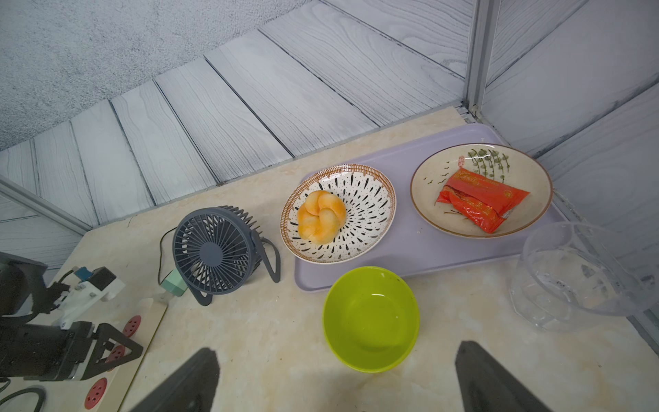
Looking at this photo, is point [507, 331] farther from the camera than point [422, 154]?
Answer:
nope
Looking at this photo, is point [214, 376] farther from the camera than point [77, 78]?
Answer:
nope
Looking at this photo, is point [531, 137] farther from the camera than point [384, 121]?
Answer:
nope
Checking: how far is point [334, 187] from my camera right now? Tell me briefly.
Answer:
436mm.
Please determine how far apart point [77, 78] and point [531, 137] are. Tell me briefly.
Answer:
Looks like 873mm.
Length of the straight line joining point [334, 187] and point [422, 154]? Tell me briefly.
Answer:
Roughly 174mm in a straight line.
